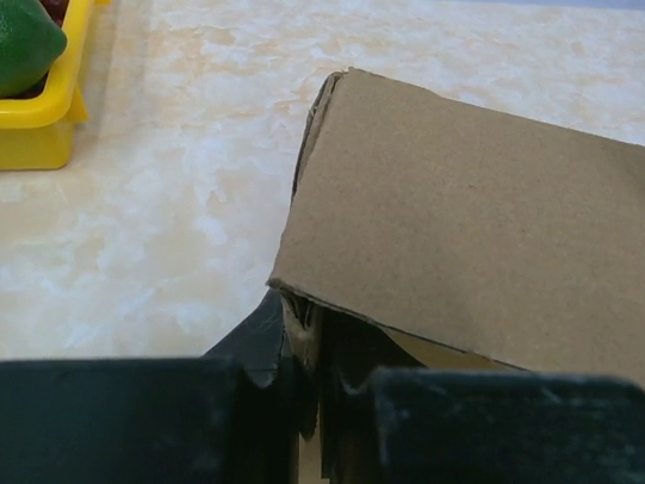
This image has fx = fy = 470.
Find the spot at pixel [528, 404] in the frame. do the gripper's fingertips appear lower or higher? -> higher
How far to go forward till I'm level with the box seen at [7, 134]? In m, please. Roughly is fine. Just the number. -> 0.12
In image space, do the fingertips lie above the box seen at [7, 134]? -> no
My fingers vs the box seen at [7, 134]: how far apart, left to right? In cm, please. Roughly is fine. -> 17 to the left
